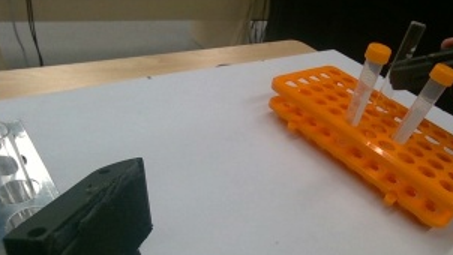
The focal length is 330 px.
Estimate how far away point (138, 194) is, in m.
0.08
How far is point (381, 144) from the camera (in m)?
0.33
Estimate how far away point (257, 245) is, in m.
0.26
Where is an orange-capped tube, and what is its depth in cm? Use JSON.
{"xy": [443, 75], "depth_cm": 28.2}
